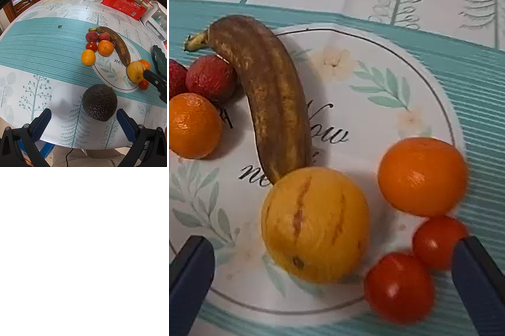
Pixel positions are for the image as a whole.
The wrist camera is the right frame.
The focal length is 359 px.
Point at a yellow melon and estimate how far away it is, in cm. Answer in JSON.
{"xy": [315, 224], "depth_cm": 14.3}
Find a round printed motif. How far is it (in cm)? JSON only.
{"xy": [379, 92], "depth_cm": 22.9}
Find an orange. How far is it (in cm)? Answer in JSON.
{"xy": [423, 175], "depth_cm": 16.3}
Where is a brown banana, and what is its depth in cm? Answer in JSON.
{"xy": [273, 92], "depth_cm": 19.7}
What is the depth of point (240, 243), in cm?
19.4
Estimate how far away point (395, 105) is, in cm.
22.4
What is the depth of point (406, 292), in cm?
15.1
